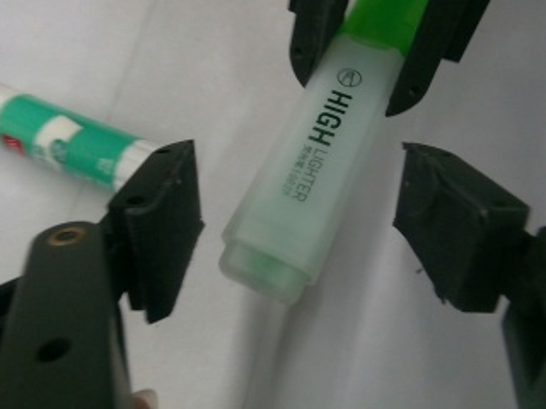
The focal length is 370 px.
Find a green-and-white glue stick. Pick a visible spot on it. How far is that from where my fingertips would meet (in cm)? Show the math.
Where the fingertips would meet: at (291, 188), depth ~ 10.8 cm
Green-and-white glue stick: at (87, 149), depth ~ 13.7 cm
Ahead = object depth - fingertip depth = 13.7 - 10.8 = 2.9 cm
Right of the fingertips ~ -7.4 cm
Down from the fingertips ~ -1.6 cm
Distance = sqrt(ahead**2 + right**2 + down**2) = sqrt(2.9**2 + (-7.4)**2 + (-1.6)**2) = 8.1 cm
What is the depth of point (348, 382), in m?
0.132
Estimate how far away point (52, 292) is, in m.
0.062
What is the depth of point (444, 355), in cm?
13.1
